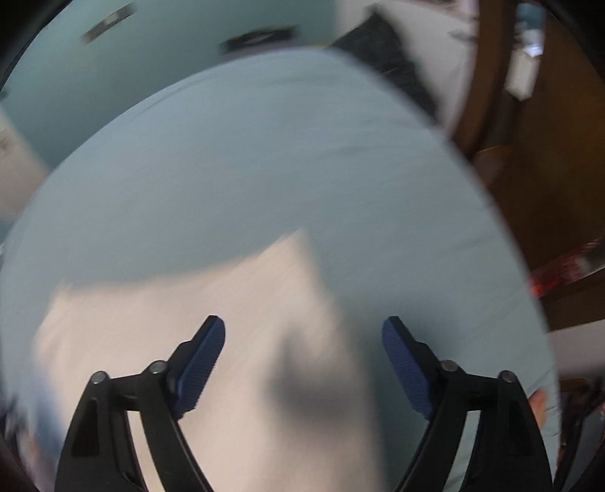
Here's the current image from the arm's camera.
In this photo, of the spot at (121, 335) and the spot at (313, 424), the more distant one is the spot at (121, 335).
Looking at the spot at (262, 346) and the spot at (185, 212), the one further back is the spot at (185, 212).
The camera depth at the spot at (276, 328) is 209 millimetres.
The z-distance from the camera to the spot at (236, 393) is 182 millimetres.
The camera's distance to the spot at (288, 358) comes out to 197 millimetres.
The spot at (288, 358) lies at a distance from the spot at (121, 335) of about 204 millimetres.
